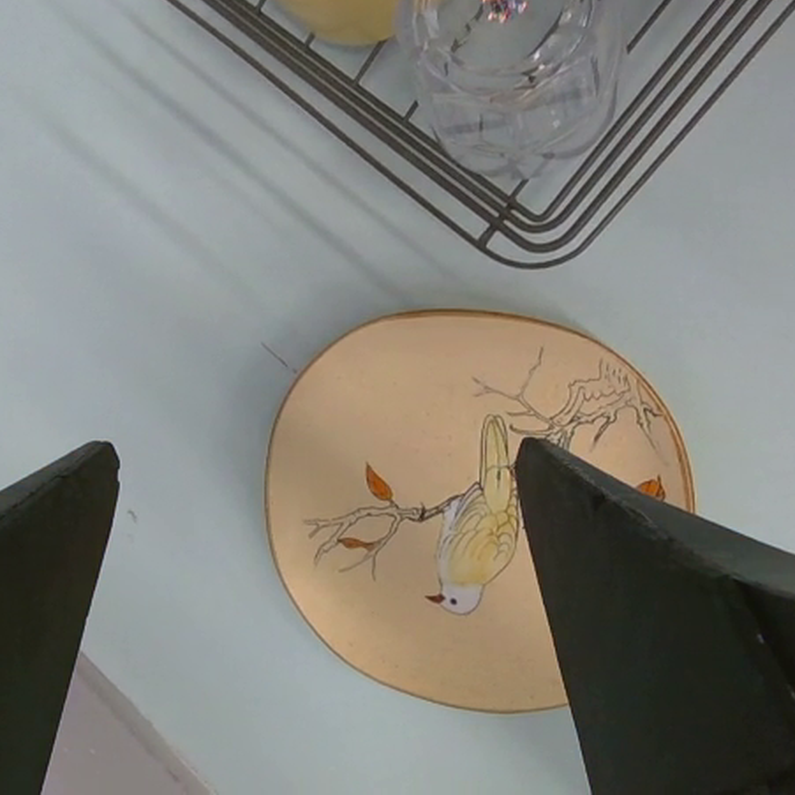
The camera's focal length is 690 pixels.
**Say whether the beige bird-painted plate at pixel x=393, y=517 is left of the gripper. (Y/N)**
N

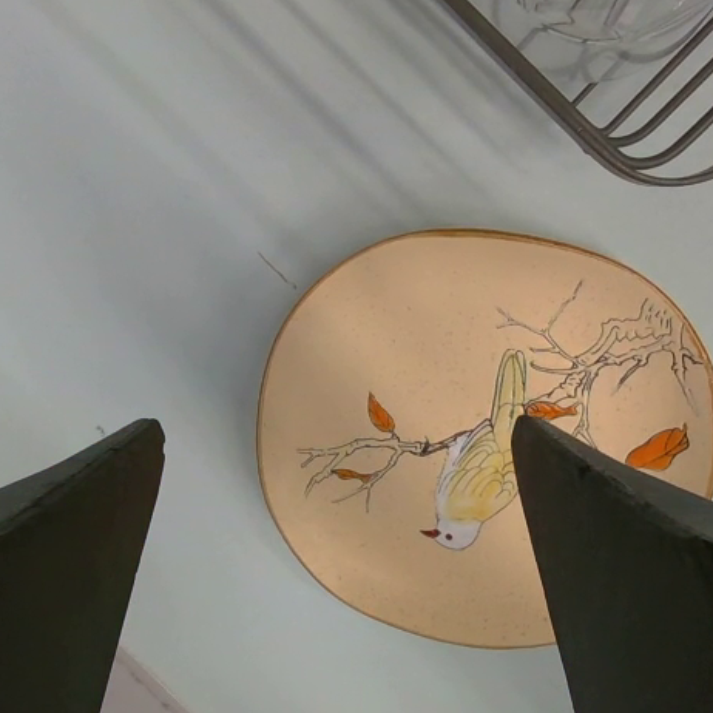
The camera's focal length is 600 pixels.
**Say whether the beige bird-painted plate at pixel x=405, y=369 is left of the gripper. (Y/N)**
N

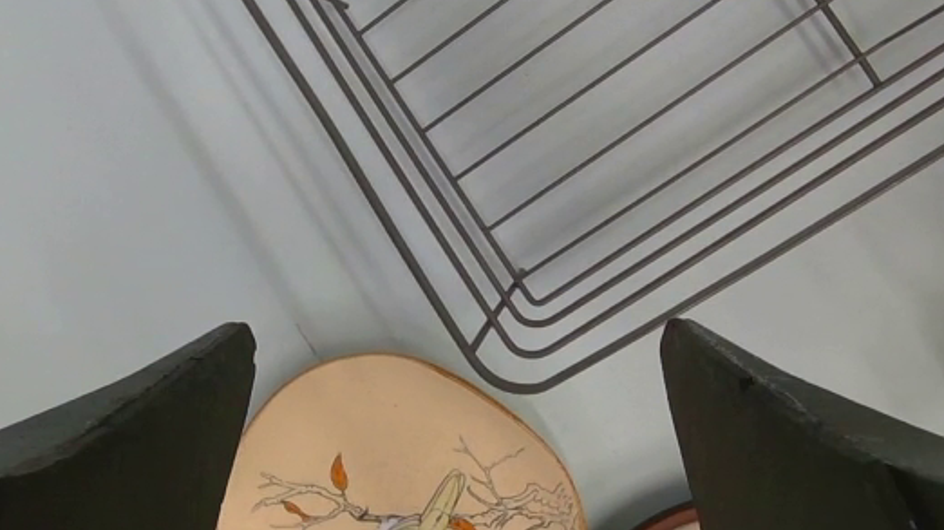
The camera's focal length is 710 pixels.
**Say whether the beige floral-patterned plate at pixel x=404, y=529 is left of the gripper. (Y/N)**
Y

